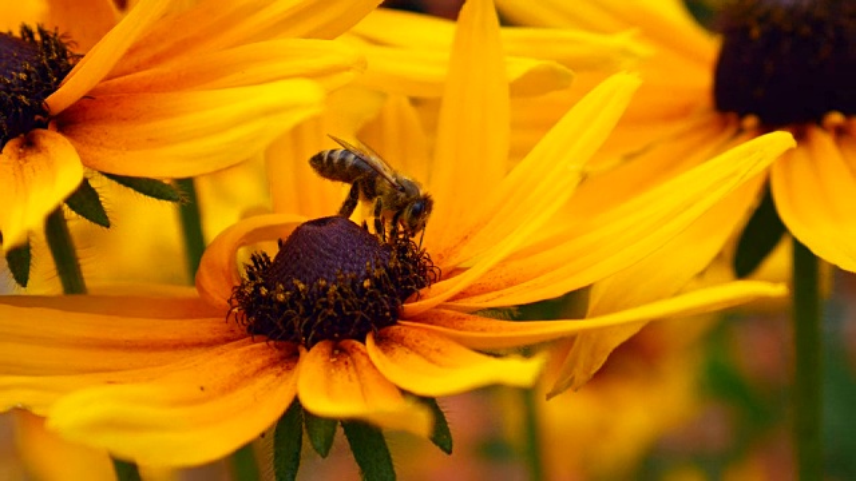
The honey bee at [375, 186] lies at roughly 11 in from the camera.
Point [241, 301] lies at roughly 11 in from the camera.
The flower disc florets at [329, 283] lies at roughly 11 in from the camera.
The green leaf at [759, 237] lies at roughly 12 in from the camera.
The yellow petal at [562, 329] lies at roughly 10 in from the camera.
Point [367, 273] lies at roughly 11 in from the camera.
